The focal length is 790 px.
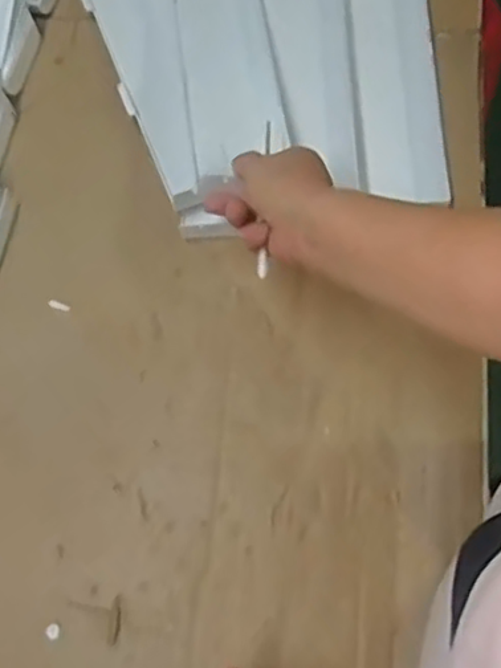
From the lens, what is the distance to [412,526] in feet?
1.977

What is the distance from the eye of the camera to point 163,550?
0.608 m

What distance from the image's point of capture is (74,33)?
0.747m

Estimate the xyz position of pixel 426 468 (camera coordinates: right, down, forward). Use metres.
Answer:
(0.134, 0.103, 0.607)

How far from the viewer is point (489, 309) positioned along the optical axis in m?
0.394

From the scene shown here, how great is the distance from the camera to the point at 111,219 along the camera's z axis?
690 millimetres

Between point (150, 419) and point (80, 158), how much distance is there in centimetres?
24.8

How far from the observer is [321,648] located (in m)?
0.588

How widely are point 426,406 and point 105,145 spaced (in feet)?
1.190

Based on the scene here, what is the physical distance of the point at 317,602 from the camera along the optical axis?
0.597 metres

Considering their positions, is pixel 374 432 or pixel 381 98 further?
pixel 381 98

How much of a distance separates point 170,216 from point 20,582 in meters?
0.309

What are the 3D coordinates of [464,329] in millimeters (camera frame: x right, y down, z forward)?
(115, -2, 423)

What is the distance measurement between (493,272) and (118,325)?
1.165ft

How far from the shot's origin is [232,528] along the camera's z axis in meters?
0.610

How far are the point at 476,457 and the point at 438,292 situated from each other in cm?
22.0

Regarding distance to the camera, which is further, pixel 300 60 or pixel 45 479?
pixel 300 60

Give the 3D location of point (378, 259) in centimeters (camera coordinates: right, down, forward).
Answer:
(7.4, -4.3, 45.7)

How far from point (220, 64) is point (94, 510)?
37.9 centimetres

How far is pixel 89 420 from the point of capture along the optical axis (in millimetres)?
634

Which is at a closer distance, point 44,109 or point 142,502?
point 142,502
